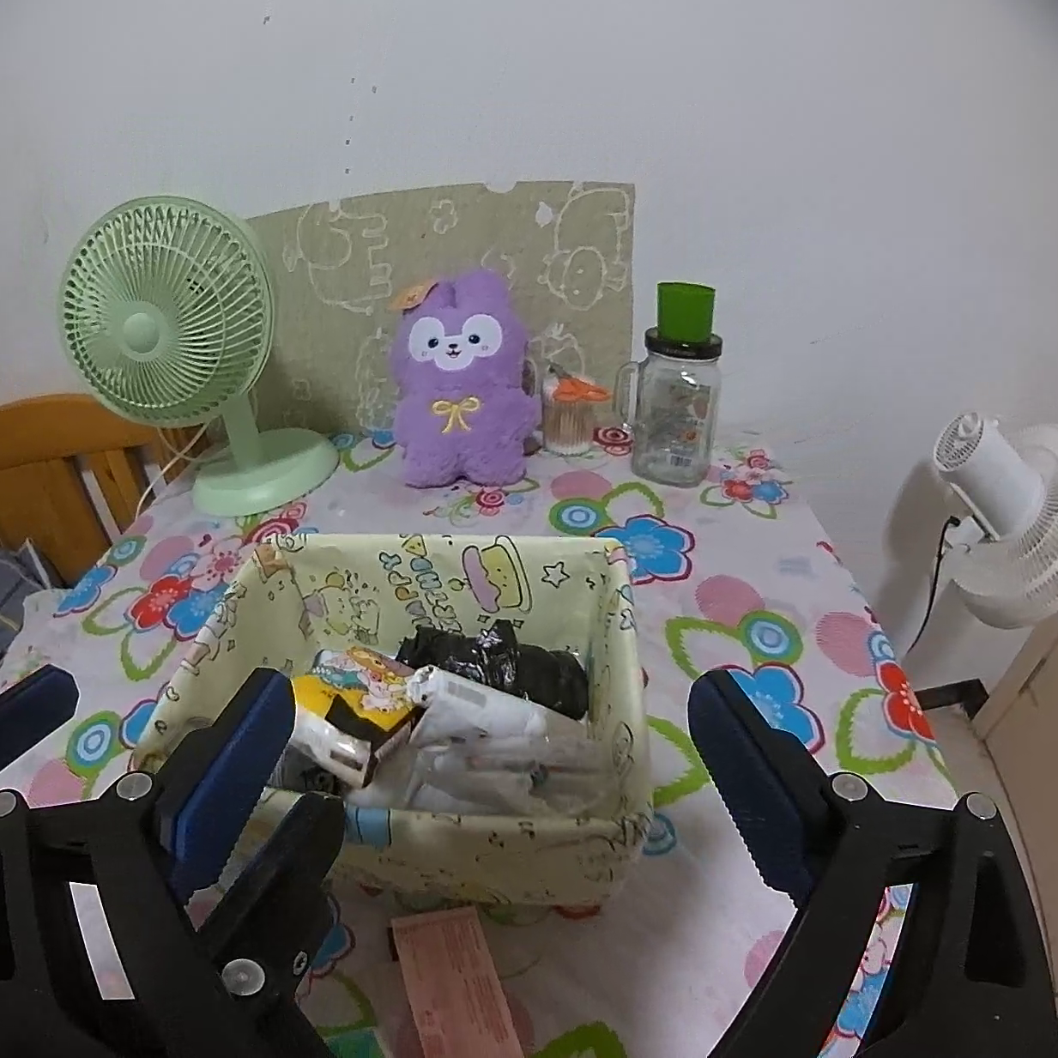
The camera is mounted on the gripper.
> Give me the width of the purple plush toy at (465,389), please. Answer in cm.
Approx. 13.3 cm
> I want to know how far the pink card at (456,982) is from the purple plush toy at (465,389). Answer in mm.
Approx. 443 mm
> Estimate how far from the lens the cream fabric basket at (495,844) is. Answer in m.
Approx. 0.142 m
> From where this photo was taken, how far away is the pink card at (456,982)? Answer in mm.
Approx. 161 mm
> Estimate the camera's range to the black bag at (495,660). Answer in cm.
Approx. 25.5 cm
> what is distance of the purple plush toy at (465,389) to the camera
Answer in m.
Approx. 0.470 m
